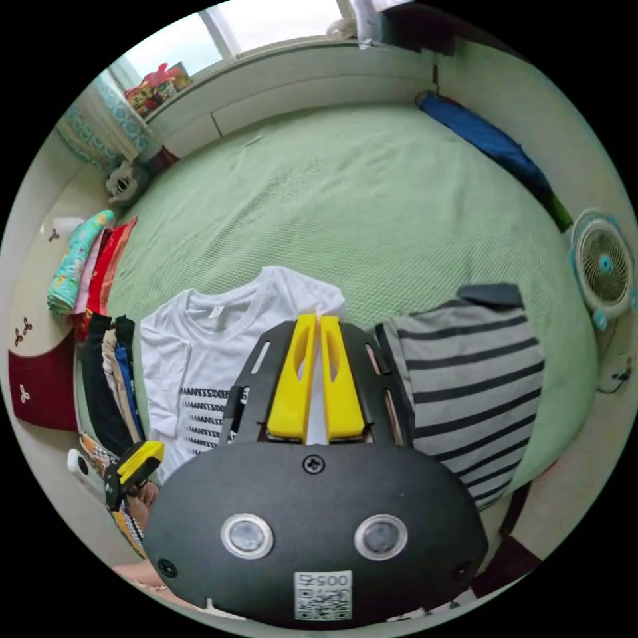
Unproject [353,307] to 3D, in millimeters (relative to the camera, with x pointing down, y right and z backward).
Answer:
(-23, 44, -261)

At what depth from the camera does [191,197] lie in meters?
0.468

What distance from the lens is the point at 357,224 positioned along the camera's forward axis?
300mm

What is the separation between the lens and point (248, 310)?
0.296 meters

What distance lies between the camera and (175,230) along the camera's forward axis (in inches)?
16.54

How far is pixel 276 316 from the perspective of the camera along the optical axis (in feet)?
0.922

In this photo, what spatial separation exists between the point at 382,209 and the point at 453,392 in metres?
0.320

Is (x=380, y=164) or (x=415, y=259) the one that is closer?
(x=415, y=259)

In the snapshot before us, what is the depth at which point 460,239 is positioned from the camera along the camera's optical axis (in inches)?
10.22

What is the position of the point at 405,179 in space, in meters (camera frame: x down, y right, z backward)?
(-0.324, 0.187, -0.319)

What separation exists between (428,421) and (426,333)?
0.316 feet

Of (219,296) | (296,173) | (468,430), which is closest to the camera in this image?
(468,430)

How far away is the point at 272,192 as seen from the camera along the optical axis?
37.8cm

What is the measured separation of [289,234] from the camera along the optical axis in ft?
1.049

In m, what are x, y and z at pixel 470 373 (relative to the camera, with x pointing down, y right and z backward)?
(0.054, 0.160, -0.158)

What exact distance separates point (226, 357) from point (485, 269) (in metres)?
0.470

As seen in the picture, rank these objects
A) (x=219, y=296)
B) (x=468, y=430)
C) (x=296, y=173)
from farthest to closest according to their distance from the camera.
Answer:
1. (x=296, y=173)
2. (x=219, y=296)
3. (x=468, y=430)

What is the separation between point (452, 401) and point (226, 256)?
1.439ft

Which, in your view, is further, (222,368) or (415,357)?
(222,368)

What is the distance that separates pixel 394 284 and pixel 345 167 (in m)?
0.343

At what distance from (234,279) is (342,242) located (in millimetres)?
206

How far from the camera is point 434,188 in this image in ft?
0.980

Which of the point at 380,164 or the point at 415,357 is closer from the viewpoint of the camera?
the point at 415,357
